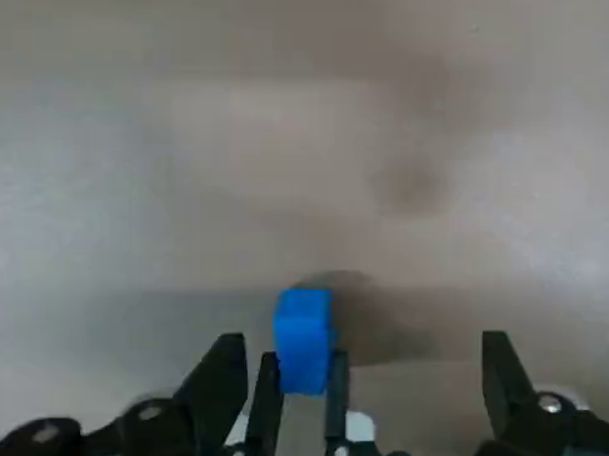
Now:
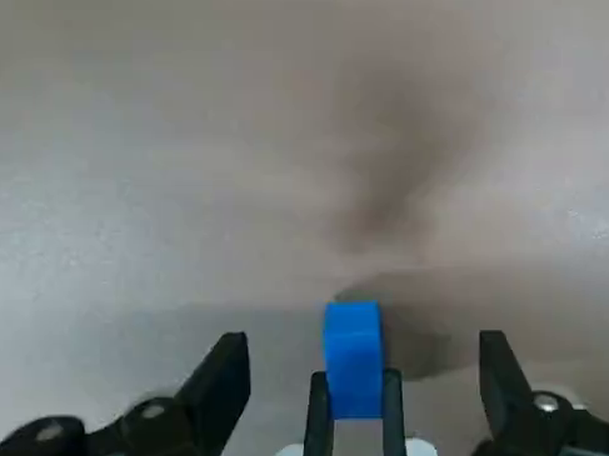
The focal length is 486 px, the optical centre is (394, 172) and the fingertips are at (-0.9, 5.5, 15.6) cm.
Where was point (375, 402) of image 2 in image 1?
[321, 380]
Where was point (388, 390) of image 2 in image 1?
[336, 370]
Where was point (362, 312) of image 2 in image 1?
[313, 300]
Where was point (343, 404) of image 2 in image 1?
[291, 381]
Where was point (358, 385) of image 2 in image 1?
[307, 365]
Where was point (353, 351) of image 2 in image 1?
[304, 335]
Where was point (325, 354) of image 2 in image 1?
[277, 336]
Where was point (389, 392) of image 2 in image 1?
[337, 372]
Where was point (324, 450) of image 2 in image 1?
[271, 423]
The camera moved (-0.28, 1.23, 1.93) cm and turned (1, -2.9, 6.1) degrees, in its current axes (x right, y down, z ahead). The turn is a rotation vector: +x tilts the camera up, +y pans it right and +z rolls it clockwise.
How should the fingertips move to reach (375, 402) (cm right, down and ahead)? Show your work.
Same point in image 1: (321, 380)
Lens distortion: small
With the camera's turn undone = (321, 380) rotated by (-1, 2.9, -6.1) degrees = (368, 394)
Parallax in y = 394 - 402 = -8 px, too small to triangulate
Depth ≈ 15.5 cm
Right of the camera = (x - centre x) * depth / focal length = (375 - 394) * 15.5 / 486 = -0.6 cm
Down from the camera = (y - centre y) * depth / focal length = (402 - 172) * 15.5 / 486 = 7.3 cm
Offset = (right, down, depth) - fingertips = (-0.6, 7.3, 15.5) - (-0.9, 5.5, 15.6) = (0.3, 1.8, -0.1) cm
Between the fingers? no
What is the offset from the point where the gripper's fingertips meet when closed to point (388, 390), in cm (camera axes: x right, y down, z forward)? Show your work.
Same point in image 1: (336, 370)
Lens distortion: small
With the camera's turn undone = (336, 370) rotated by (-1, 2.9, -6.1) degrees = (382, 383)
Parallax in y = 383 - 390 = -7 px, too small to triangulate
Depth ≈ 15.6 cm
Right of the camera = (x - centre x) * depth / focal length = (388 - 394) * 15.6 / 486 = -0.2 cm
Down from the camera = (y - centre y) * depth / focal length = (390 - 172) * 15.6 / 486 = 7.0 cm
Offset = (right, down, depth) - fingertips = (-0.2, 7.0, 15.6) - (-0.9, 5.5, 15.6) = (0.7, 1.5, 0.0) cm
Between the fingers? maybe
